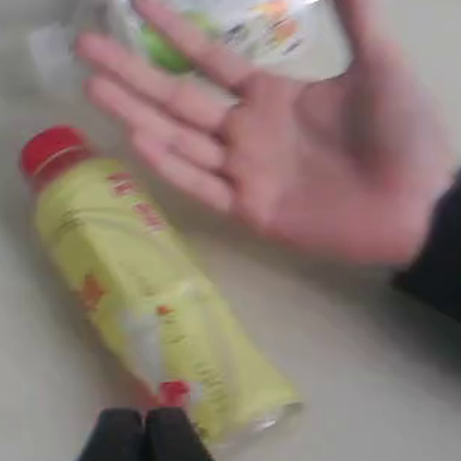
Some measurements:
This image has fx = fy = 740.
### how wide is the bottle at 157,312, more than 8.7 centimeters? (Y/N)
N

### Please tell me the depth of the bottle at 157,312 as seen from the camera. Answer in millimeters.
339 millimeters

